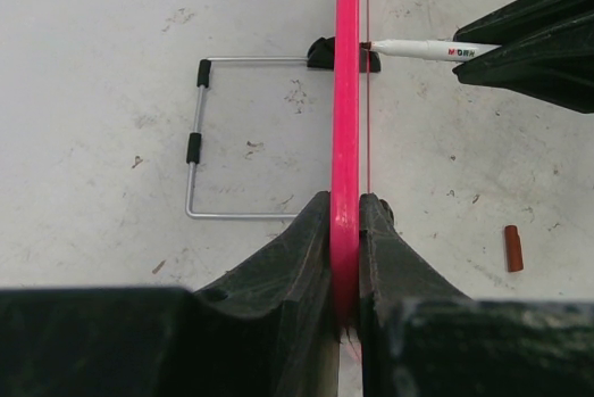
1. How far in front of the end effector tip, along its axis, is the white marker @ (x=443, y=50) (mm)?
About 110 mm.
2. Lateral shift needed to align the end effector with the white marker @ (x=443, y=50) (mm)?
Right by 42 mm.
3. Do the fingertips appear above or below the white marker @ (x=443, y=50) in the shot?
Below.
